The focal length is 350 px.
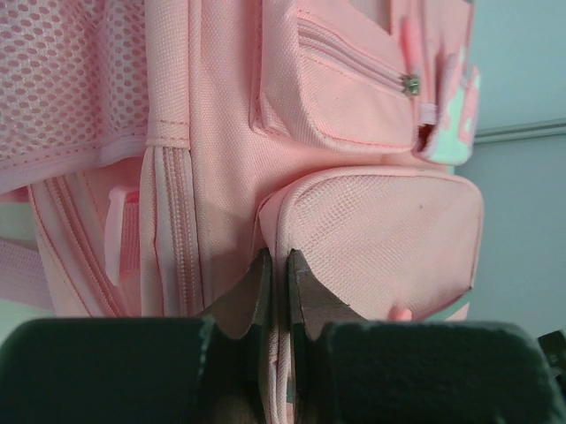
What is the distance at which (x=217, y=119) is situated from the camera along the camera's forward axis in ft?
0.45

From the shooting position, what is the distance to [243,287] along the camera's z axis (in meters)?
0.10

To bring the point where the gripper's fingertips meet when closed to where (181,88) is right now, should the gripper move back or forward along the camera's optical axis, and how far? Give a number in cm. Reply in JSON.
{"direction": "back", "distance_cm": 2.2}

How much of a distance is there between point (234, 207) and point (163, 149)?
0.04m

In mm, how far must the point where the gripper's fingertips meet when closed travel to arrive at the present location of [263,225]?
17

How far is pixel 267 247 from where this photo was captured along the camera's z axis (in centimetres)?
14.3

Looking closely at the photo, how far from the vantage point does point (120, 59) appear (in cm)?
13.3

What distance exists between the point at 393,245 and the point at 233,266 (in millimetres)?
107

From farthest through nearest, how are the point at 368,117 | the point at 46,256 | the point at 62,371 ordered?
the point at 368,117, the point at 46,256, the point at 62,371

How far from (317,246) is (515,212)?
75.8 centimetres

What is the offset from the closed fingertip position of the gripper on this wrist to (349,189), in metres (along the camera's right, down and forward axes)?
(0.036, -0.032, 0.022)

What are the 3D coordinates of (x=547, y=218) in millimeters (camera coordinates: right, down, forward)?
(550, -3, 698)

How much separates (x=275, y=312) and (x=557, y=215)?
0.80 meters

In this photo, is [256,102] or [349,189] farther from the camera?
[349,189]

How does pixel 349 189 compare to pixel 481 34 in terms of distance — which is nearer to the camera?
pixel 349 189

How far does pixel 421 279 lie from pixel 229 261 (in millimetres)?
152

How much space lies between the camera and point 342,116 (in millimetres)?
171

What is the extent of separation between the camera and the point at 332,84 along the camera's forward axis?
0.555ft

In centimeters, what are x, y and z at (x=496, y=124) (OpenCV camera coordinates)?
(50.5, -22.4, 79.4)

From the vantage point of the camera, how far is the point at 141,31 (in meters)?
0.13

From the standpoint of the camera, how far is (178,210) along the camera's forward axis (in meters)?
0.13

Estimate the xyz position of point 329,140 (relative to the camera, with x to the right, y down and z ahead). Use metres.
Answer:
(0.023, -0.037, 0.162)

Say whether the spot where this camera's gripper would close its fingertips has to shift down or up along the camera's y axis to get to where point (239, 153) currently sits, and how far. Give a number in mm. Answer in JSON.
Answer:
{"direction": "up", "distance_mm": 45}

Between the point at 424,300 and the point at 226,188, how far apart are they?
0.17 metres

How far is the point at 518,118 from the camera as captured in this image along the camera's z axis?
2.500 ft

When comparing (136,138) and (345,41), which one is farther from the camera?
(345,41)

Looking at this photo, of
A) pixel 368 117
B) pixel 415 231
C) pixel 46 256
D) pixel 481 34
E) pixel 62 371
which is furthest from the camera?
pixel 481 34
